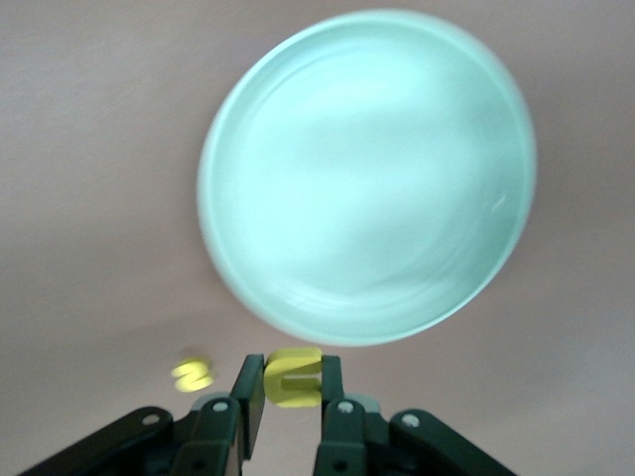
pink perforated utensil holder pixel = Pink perforated utensil holder not visible.
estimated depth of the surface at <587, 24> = 23.1 centimeters.
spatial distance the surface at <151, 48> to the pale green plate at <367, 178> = 14.6 centimeters.
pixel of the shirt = Not found.
